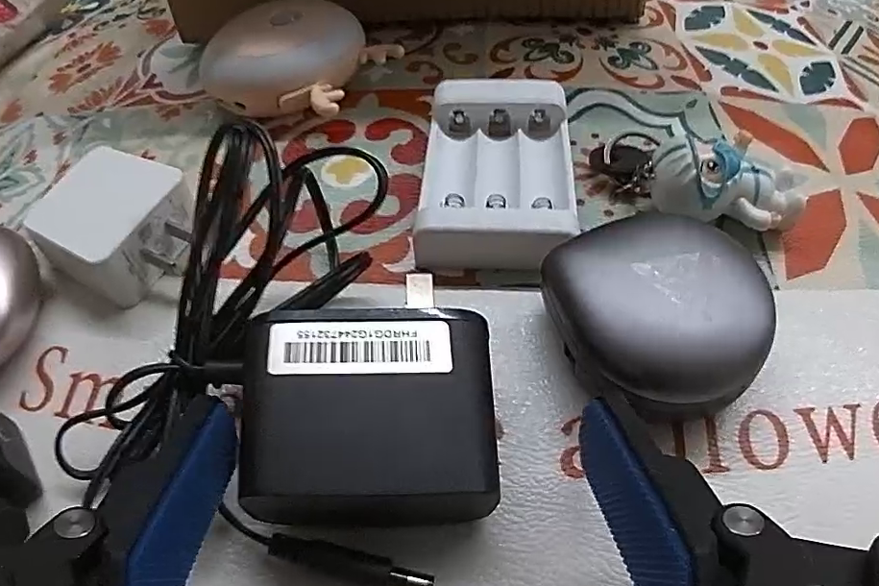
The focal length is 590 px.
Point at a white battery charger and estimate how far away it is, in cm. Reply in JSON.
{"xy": [499, 183], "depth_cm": 18.0}
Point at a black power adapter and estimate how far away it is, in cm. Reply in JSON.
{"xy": [369, 413], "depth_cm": 11.1}
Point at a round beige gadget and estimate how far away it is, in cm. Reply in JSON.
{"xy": [282, 53], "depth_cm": 21.2}
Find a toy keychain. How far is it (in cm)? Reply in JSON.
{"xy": [715, 183], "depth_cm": 15.2}
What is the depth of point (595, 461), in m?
0.107
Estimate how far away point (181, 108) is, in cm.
24.9
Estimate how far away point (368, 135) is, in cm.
21.6
